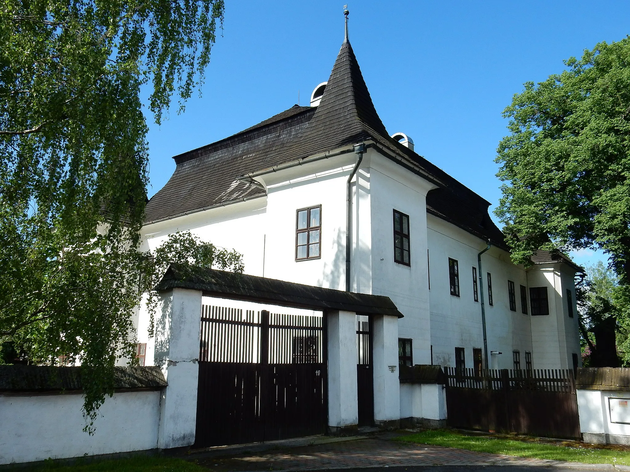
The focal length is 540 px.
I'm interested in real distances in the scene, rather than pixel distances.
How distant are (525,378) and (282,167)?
8344 millimetres

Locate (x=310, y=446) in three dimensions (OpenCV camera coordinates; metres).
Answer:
(-0.08, 3.65, 9.39)

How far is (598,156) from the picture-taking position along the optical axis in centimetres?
2008

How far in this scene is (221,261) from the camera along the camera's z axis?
11406 mm

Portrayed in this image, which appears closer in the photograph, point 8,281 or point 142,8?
point 8,281

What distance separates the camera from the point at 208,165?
22516 mm

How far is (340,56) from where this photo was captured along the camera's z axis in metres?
18.2

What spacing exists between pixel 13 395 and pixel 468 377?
10.4 meters

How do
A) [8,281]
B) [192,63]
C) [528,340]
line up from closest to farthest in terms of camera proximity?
1. [8,281]
2. [192,63]
3. [528,340]

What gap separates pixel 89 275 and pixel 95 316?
2.01ft

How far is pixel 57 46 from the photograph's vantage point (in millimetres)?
7145

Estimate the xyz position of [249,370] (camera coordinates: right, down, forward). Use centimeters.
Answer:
(-111, 228, 916)

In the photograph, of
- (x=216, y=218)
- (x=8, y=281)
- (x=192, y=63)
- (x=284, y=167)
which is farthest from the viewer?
(x=216, y=218)

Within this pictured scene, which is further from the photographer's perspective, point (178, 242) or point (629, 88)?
point (629, 88)

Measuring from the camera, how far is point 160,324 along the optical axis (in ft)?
26.7

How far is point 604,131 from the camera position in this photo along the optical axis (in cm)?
2020

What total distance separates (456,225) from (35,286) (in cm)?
1665

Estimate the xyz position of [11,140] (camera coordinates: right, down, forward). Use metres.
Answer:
(-3.83, -1.20, 6.83)

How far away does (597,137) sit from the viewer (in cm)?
2005

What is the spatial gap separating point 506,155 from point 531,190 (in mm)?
2250

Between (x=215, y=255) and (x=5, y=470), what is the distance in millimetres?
5838

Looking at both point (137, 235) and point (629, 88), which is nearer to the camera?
point (137, 235)

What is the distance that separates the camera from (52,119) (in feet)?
22.3
